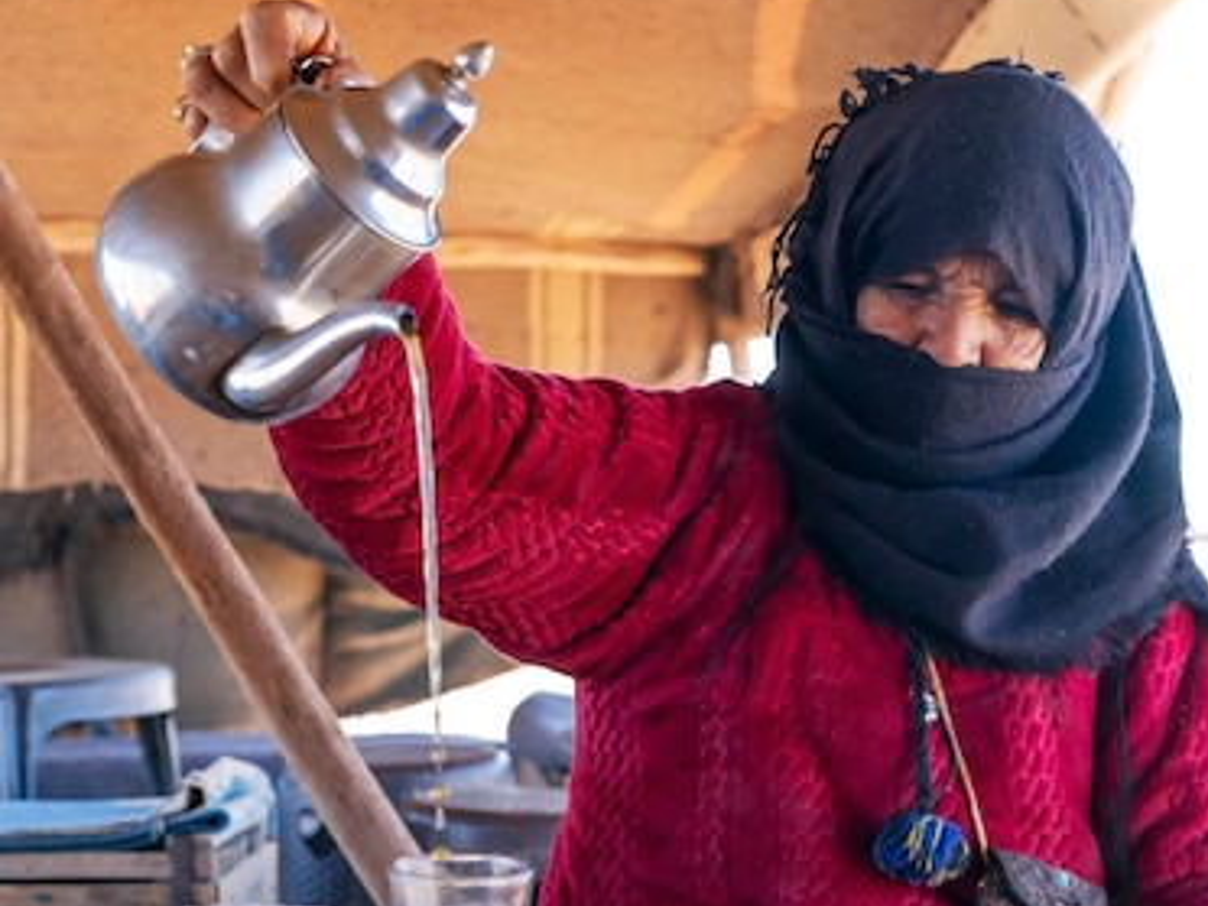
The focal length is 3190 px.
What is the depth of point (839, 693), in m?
1.61
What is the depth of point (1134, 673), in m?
1.66
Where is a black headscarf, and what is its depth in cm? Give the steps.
Position in the image: (982, 446)
Opposite edges: (910, 69), (1040, 667)
Size in the image = √((1040 − 910)² + (667 − 69)²) = 612 px
Physical size ≈ 31.8 cm
Distance from the camera = focal length × physical size / size in the image = 3190 × 31.8 / 612 = 165.8 cm
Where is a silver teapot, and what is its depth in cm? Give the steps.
Position in the image: (284, 238)
Opposite edges: (147, 362), (491, 56)
Size in the image = √((491 − 147)² + (362 − 56)²) = 460 px
Physical size ≈ 19.0 cm
Distance from the camera = focal length × physical size / size in the image = 3190 × 19.0 / 460 = 131.8 cm
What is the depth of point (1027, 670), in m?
1.62
